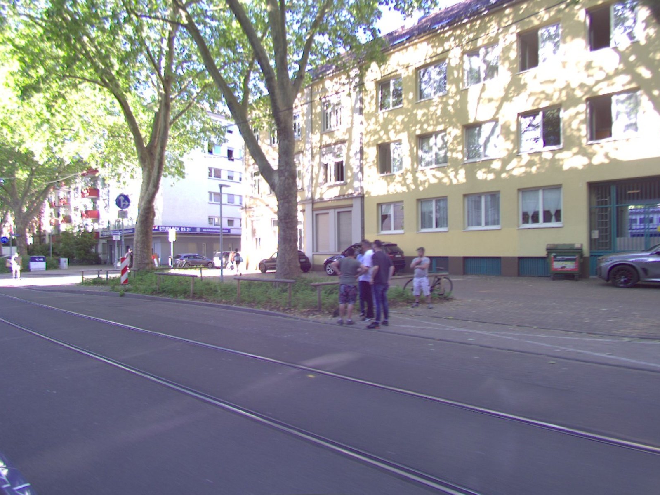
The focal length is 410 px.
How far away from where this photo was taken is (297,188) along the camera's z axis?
13.9 m

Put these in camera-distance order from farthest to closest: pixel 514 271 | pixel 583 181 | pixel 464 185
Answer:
pixel 464 185 → pixel 514 271 → pixel 583 181

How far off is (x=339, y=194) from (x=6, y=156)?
29.1 metres

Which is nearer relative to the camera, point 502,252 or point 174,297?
point 174,297

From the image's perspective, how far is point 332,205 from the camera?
26.6 meters

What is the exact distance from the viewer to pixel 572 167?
58.1 feet

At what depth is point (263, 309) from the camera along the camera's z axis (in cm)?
1116

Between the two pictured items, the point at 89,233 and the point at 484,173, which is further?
the point at 89,233

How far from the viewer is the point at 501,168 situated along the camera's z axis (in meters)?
19.6

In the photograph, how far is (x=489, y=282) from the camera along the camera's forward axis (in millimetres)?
17259

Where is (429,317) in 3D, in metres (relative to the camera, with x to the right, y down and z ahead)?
(2.29, 1.58, 9.64)

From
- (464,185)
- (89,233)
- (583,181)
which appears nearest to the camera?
(583,181)

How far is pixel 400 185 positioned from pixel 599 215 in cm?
938

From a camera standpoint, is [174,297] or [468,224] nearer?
[174,297]

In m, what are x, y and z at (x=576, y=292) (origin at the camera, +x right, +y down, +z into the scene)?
(7.71, 1.36, 13.18)

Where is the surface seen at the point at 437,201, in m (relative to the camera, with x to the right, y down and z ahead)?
(5.69, -2.39, 22.04)

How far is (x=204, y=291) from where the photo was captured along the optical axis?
45.5 feet

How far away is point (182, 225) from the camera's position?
44.1 metres

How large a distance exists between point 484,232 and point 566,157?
4.54 meters

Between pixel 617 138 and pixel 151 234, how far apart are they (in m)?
21.8

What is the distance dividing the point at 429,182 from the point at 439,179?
595 mm

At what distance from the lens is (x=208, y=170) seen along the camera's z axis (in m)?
46.9

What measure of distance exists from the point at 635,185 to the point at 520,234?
217 inches
